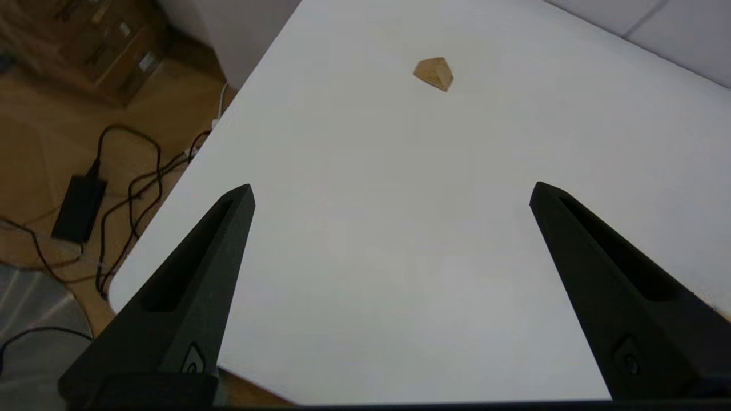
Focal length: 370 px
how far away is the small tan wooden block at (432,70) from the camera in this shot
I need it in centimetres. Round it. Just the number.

44

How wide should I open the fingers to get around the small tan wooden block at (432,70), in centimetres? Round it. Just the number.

3

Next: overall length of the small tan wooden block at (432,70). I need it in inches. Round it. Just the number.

2

